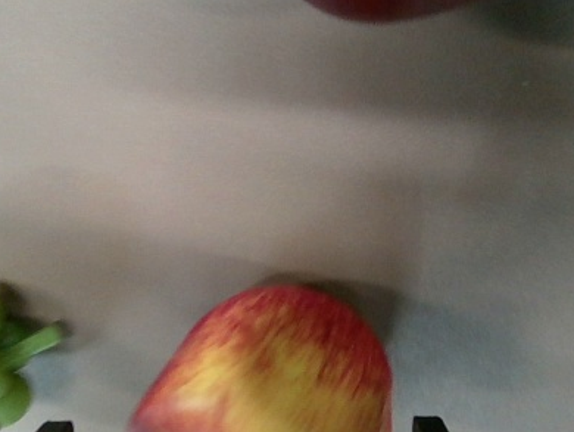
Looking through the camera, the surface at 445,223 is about 163 mm away.
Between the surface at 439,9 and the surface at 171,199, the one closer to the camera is the surface at 439,9.
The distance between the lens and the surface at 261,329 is 153 mm.
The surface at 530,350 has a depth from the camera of 177 mm.
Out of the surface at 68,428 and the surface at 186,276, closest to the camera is the surface at 68,428.
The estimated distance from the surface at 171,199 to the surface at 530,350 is 122 mm.
